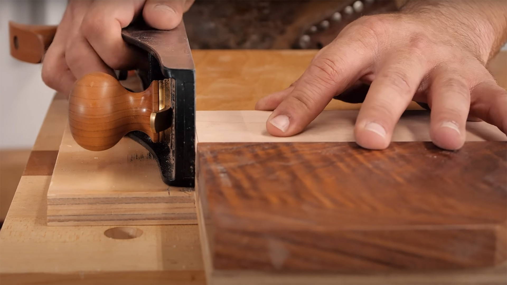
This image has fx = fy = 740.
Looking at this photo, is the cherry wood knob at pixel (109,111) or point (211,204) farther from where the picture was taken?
cherry wood knob at pixel (109,111)
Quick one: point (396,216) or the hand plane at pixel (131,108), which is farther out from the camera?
hand plane at pixel (131,108)
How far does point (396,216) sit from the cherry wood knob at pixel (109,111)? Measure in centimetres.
15.5
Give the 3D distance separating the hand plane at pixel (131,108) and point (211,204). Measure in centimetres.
9.6
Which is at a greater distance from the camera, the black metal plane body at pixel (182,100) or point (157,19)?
point (157,19)
